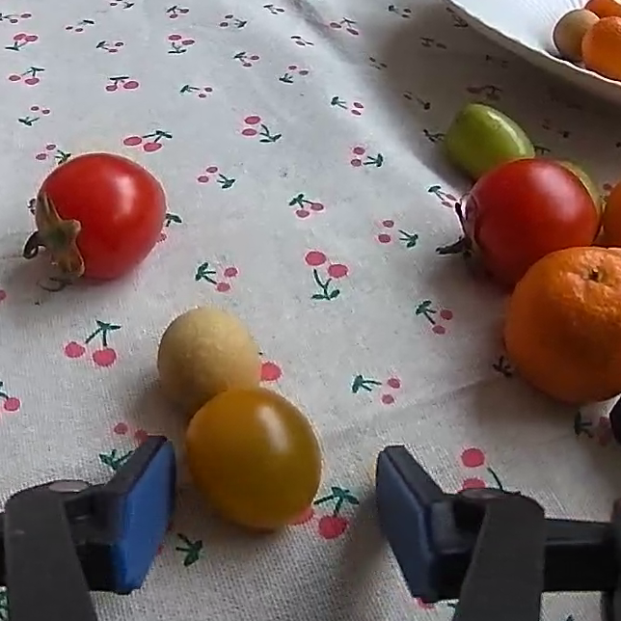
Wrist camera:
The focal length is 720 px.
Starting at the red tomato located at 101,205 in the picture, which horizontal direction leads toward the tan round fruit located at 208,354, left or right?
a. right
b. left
a
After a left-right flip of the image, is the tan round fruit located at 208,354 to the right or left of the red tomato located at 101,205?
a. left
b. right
a
